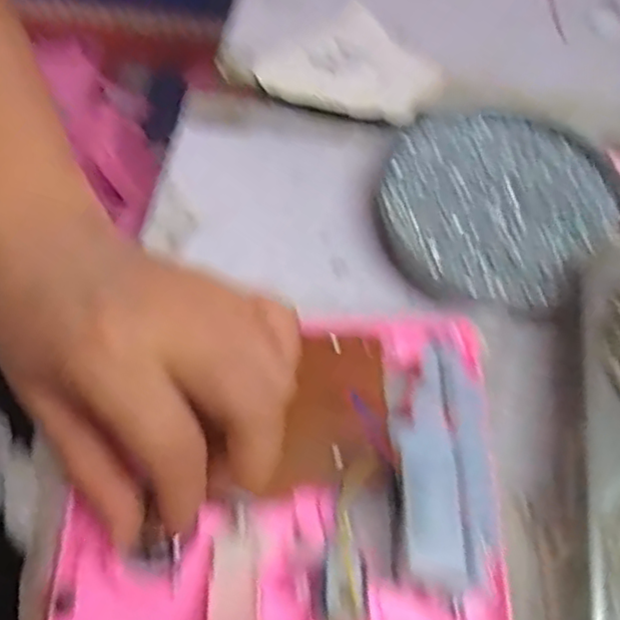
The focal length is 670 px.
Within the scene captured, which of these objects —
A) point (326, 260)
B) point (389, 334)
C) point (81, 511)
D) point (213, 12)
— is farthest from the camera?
point (213, 12)

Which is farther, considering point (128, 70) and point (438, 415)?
point (128, 70)

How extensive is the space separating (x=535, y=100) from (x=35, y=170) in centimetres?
29.3

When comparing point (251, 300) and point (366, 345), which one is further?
point (366, 345)

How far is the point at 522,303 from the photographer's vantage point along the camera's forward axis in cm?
34.2

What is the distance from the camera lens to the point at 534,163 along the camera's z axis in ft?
1.252

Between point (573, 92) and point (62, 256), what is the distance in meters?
0.344

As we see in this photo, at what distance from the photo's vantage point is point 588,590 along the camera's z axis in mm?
280

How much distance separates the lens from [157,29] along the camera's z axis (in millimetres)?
1277

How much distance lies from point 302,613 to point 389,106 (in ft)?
0.912

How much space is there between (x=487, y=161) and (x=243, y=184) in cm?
14.3

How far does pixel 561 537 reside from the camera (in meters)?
0.288

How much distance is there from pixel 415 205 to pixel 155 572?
0.226 metres

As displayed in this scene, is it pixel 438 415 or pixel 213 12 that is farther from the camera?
pixel 213 12

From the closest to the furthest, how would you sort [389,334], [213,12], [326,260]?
[389,334], [326,260], [213,12]

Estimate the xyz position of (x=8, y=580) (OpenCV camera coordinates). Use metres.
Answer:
(-0.179, 0.161, 0.406)

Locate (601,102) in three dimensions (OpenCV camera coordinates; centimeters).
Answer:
(18.6, -13.2, 41.4)

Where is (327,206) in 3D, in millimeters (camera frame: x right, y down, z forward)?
(10, -58, 374)

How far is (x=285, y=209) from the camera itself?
0.379 m

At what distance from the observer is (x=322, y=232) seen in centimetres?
37.1

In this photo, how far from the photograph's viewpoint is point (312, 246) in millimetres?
371

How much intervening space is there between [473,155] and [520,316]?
0.106 m

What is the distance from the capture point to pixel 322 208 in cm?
37.5
